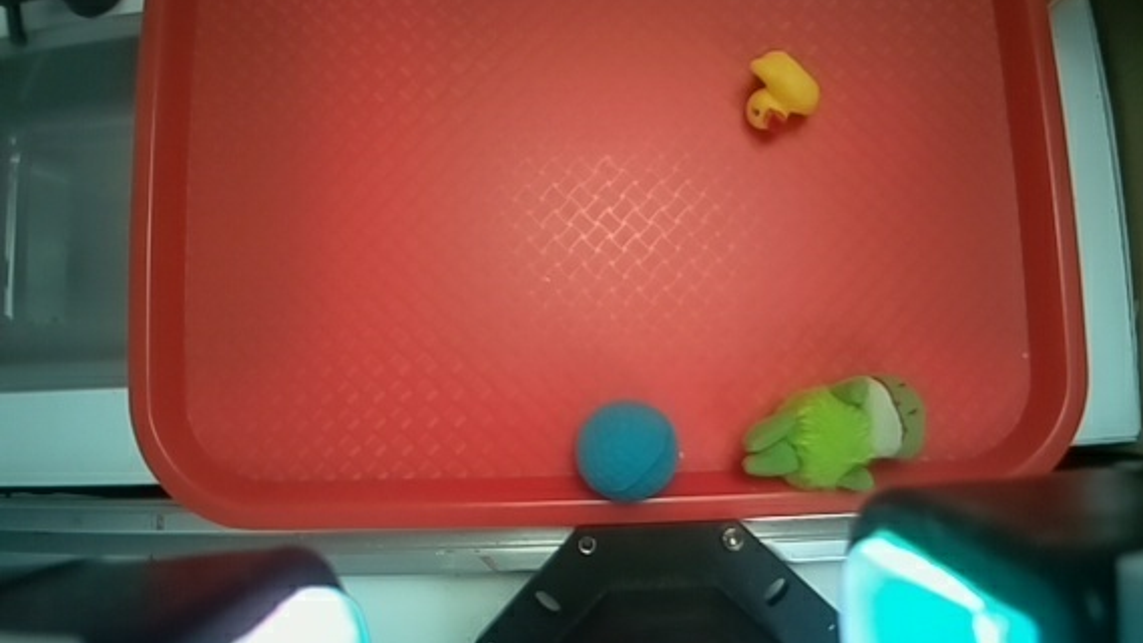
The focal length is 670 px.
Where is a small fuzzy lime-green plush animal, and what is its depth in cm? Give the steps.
Position in the image: (824, 439)
Endpoints: (748, 433), (925, 433)
Apparent size = 925 - 748 = 177 px
Real size ≈ 7.1 cm
Distance = focal length × real size / apparent size = 670 × 7.1 / 177 = 26.9 cm
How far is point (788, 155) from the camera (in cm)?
29.7
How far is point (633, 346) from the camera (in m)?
0.291
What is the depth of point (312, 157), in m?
0.291
